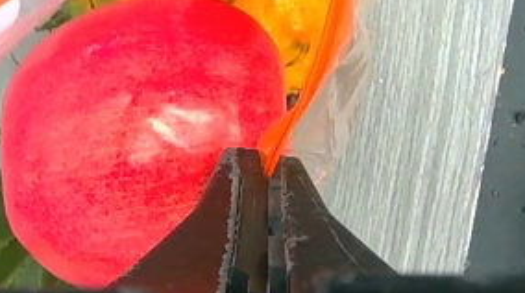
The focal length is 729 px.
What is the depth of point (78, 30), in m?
0.162
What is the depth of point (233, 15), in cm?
17.2
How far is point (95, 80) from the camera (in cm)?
15.5
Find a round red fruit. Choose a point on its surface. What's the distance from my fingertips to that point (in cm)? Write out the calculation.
Where the fingertips would meet: at (264, 166), depth ≈ 14.9 cm
Round red fruit: at (132, 157), depth ≈ 15.3 cm
Forward = object depth - fingertip depth = 15.3 - 14.9 = 0.4 cm
Right of the fingertips ≈ -2.8 cm
Down from the fingertips ≈ -0.1 cm
Distance = √(forward² + right² + down²) = √(0.4² + (-2.8)² + (-0.1)²) = 2.8 cm
